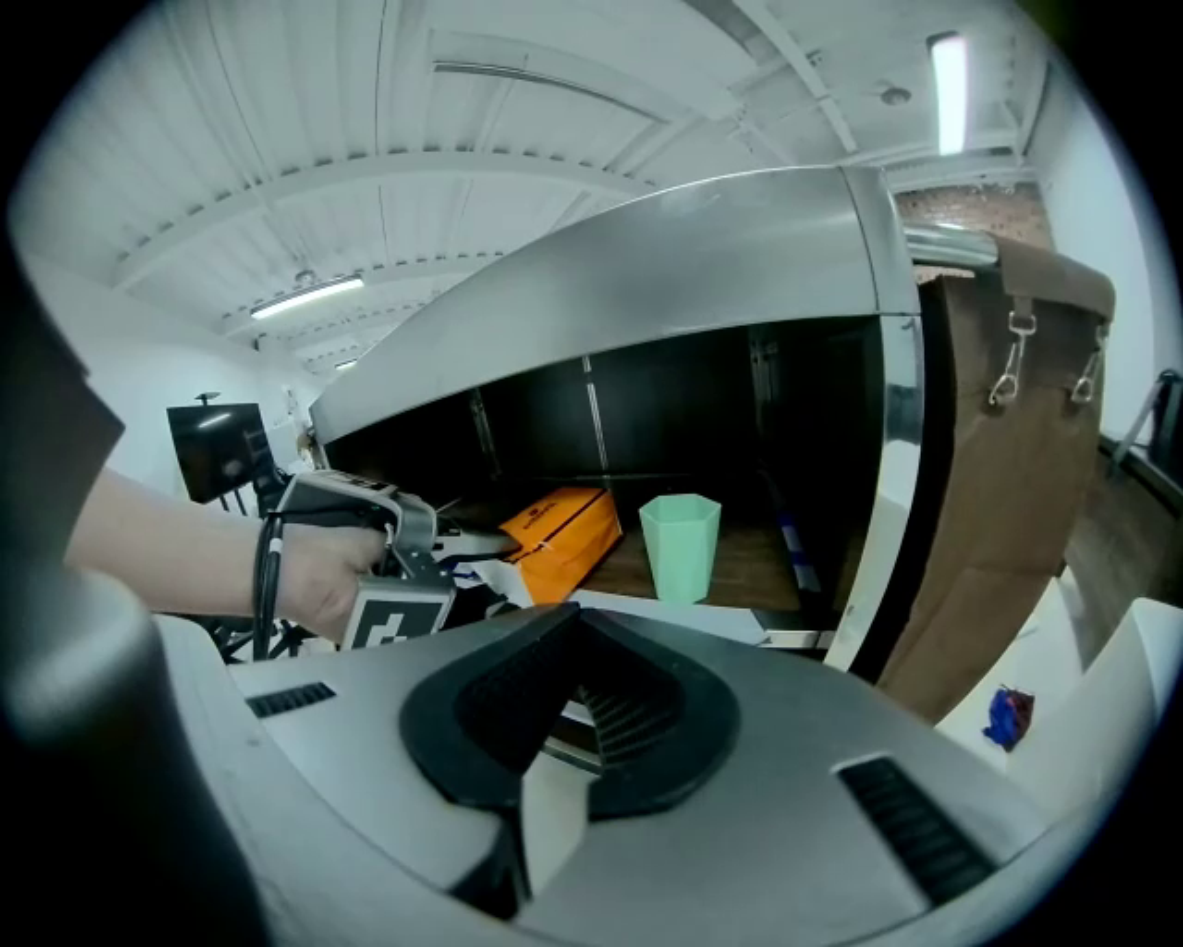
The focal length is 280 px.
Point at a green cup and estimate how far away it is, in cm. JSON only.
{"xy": [681, 546], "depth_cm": 22.3}
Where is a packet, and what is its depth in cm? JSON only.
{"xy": [553, 528], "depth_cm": 29.0}
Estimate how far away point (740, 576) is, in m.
0.26
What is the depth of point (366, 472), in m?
0.49
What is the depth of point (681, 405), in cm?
55.5
